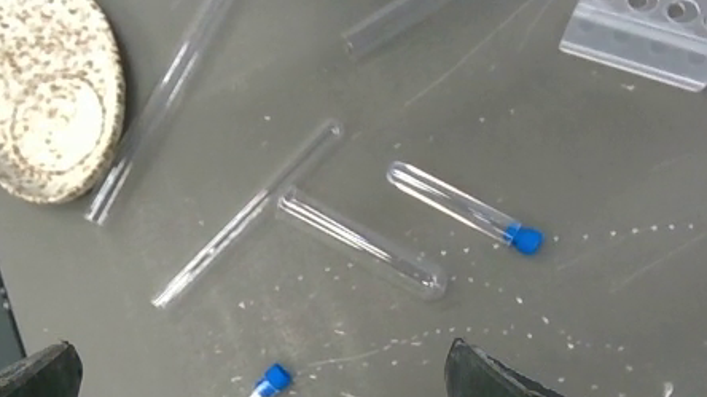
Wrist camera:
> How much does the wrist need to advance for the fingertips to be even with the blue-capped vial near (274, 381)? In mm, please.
around 90 mm
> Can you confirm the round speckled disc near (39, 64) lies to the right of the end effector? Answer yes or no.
no
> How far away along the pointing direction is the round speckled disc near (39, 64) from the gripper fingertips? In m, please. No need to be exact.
around 0.28 m
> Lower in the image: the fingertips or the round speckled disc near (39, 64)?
the fingertips
